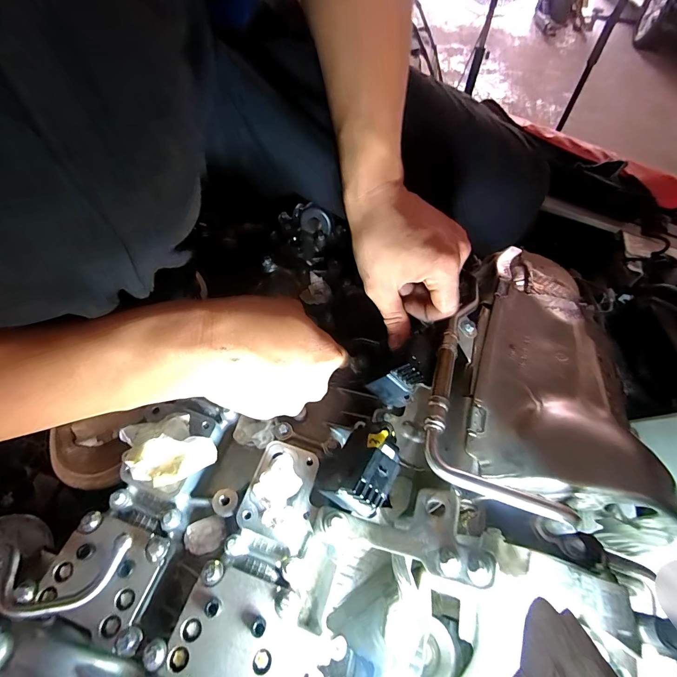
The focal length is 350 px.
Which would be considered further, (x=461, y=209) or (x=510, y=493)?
(x=461, y=209)

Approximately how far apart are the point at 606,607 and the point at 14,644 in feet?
1.138

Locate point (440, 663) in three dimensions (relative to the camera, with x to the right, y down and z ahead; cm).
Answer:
(7.2, 23.0, 25.1)

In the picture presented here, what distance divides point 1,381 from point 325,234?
35.3 centimetres

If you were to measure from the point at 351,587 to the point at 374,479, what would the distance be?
0.174m

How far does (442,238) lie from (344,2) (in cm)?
15.6

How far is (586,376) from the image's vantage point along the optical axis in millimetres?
302

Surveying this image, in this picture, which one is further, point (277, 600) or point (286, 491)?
point (286, 491)

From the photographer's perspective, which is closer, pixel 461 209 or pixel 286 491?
pixel 286 491

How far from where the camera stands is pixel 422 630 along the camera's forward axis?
0.257 metres

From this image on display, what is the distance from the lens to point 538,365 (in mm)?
306

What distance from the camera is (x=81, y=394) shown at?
169 millimetres

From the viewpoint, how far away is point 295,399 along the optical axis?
0.242 m

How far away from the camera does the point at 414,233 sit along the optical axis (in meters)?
0.259

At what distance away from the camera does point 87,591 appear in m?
0.207

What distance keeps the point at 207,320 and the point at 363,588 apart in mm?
281

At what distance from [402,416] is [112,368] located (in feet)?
0.760

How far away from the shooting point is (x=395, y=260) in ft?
0.875

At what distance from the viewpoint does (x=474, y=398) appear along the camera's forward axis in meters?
0.288

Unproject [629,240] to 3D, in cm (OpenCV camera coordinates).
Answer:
(47.3, -16.0, 57.6)

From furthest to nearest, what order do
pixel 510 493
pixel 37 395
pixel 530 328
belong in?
pixel 530 328
pixel 510 493
pixel 37 395

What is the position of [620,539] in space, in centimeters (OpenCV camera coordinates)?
(21.7, 15.4, 27.3)

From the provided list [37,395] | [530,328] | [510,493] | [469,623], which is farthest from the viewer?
[530,328]
